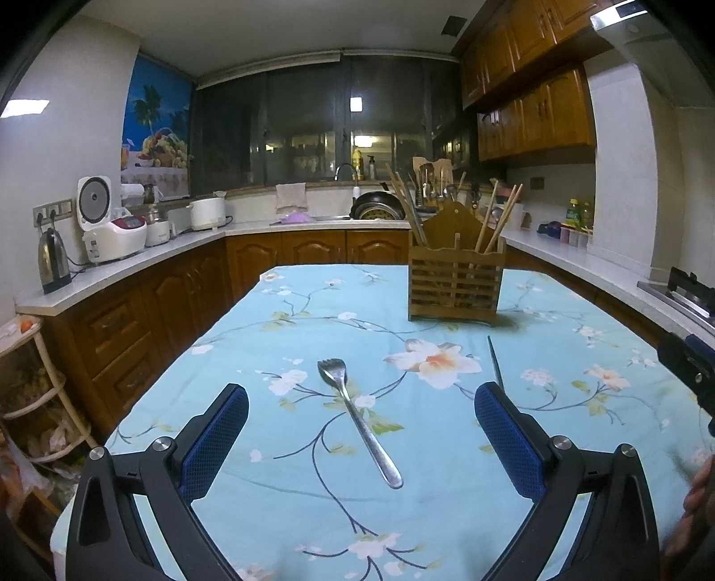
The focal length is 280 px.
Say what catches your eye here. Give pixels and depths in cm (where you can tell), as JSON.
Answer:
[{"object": "wire rack", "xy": [31, 402]}, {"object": "steel fork", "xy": [358, 420], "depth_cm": 23.5}, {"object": "floral blue tablecloth", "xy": [268, 340], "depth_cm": 36.8}, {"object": "rice cooker", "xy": [110, 224]}]

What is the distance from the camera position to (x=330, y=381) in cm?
28.6

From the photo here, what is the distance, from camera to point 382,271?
2.223ft

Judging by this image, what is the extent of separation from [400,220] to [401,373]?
4.256 feet

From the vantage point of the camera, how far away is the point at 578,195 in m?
1.078

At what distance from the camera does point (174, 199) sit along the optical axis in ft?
5.424

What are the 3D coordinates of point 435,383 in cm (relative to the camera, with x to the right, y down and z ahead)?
(7.9, 8.2, 28.2)

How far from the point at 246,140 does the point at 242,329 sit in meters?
2.103

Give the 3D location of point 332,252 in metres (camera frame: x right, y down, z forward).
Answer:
(-0.153, -0.283, 1.441)

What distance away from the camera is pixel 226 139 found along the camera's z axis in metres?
1.783

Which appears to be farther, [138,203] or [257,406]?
[138,203]

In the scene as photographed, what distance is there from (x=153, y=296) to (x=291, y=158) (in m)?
1.527

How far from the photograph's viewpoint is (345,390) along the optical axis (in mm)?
274

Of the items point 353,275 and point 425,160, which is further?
point 425,160

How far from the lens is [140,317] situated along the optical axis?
0.780 m

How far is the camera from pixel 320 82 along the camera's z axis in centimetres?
164.9

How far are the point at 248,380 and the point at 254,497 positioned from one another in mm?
150

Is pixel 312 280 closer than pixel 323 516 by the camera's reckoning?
No
